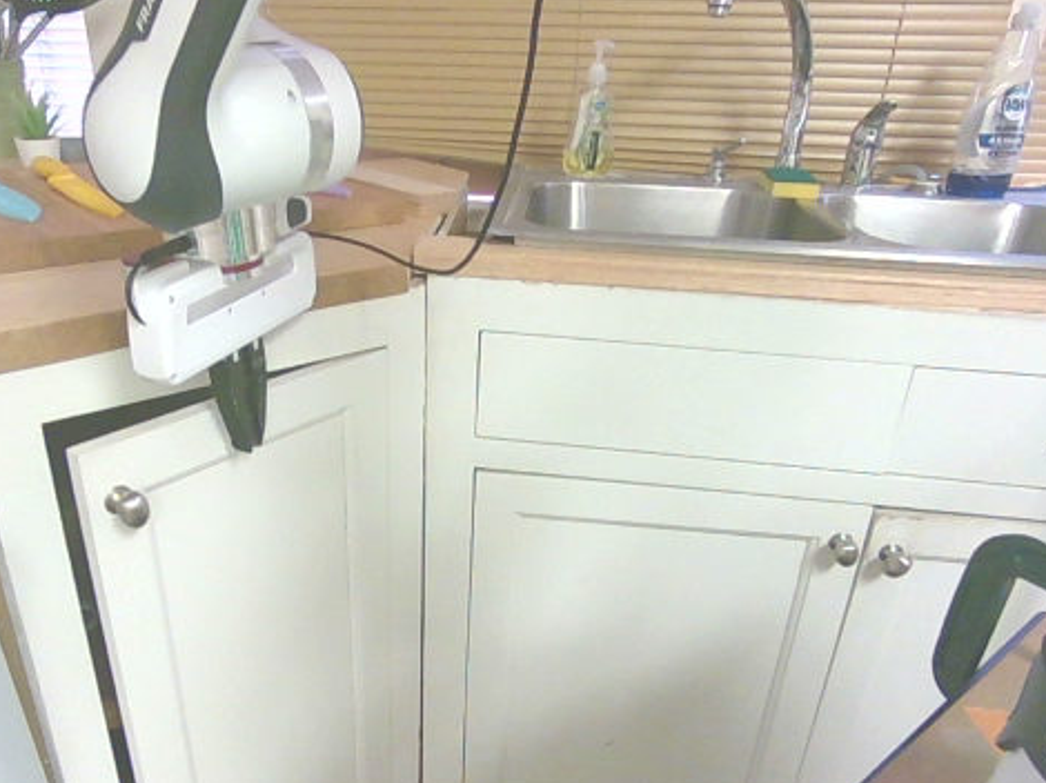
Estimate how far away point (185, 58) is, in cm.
44.1
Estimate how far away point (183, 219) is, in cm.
50.6
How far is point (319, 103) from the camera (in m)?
0.535
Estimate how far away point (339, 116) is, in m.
0.548
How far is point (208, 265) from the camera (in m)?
0.638
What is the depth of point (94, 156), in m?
0.497
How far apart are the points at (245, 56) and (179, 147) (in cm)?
8.7
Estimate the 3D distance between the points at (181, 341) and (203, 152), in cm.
17.9
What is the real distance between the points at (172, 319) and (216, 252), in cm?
6.0
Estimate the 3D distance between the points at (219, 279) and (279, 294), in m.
0.077
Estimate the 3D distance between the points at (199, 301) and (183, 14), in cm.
23.8
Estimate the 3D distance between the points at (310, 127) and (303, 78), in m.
0.029
